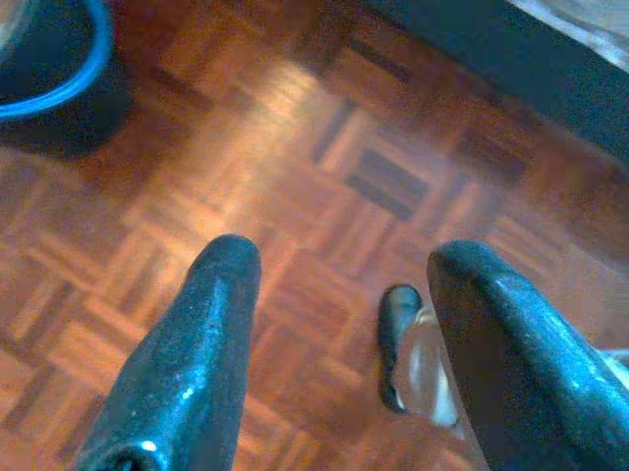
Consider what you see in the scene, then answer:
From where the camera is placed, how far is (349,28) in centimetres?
66.0

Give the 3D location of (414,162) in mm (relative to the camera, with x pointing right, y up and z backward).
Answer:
(158, 125, -661)

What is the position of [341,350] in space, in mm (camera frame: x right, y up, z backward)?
(35, -187, -645)

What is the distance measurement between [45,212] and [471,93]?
731 millimetres

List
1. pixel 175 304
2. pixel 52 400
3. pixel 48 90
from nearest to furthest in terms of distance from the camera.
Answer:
pixel 175 304, pixel 48 90, pixel 52 400

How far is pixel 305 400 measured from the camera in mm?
636

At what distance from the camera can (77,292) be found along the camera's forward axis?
623 millimetres

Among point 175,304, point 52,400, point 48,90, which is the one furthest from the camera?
point 52,400

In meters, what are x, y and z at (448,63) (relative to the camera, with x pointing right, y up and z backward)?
(0.219, 0.297, -0.667)

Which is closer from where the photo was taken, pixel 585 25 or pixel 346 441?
pixel 585 25

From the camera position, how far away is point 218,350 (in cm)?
6.2

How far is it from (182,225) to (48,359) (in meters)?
0.30

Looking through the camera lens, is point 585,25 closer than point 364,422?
Yes

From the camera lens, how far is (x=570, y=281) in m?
0.68

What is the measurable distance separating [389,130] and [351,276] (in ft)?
0.83

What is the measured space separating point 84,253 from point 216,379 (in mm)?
674

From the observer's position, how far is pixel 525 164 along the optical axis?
0.67 m

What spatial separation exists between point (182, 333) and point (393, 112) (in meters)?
0.66

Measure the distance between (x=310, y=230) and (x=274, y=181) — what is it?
100mm

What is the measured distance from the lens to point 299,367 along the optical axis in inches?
25.12

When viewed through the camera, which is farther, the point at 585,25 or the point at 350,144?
the point at 350,144

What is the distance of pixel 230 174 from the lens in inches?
25.38

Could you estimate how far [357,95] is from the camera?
2.171 ft
